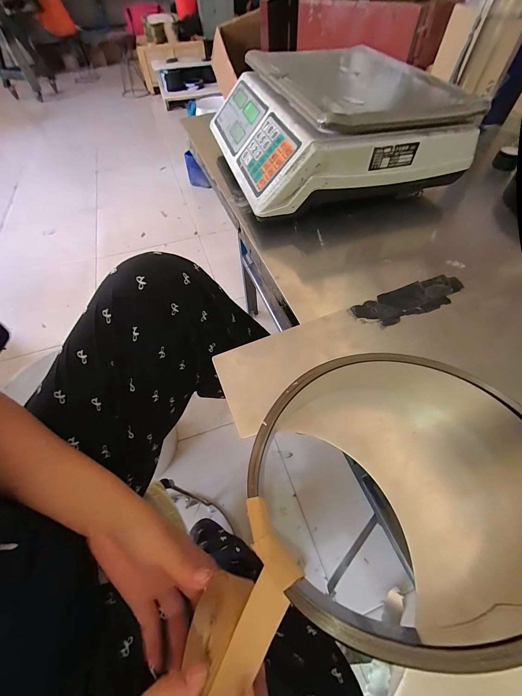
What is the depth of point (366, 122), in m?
0.387
